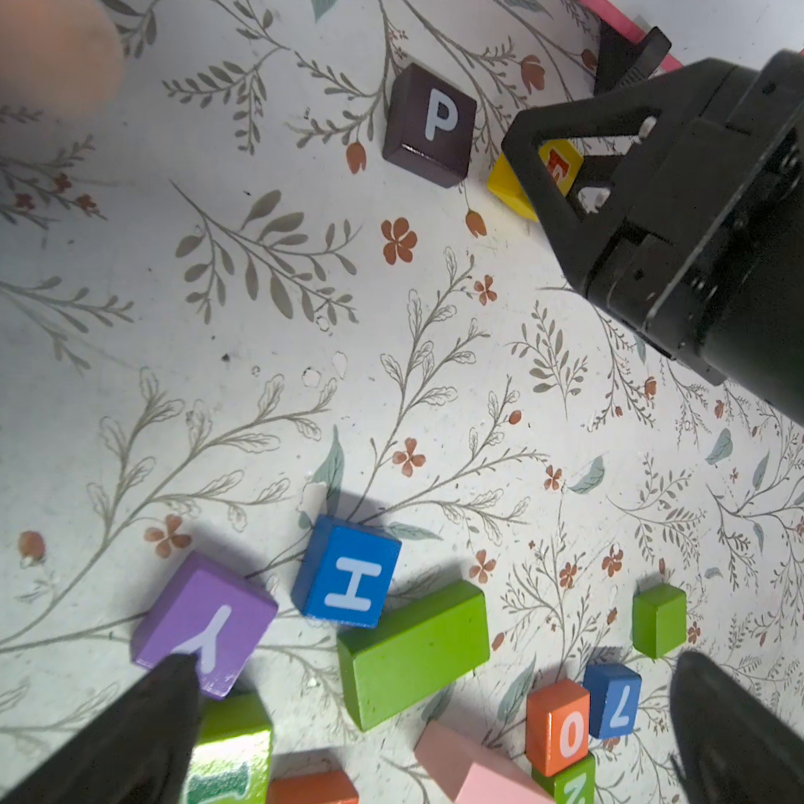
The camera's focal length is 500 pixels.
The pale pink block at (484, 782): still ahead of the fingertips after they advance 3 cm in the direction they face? Yes.
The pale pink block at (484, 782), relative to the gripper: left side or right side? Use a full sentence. To bring the tool in line with the pale pink block at (484, 782), nudge it right.
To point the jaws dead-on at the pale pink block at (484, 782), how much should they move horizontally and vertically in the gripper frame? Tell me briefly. Go 1.4 cm right and 11.9 cm down.
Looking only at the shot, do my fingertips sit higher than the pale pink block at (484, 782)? Yes.
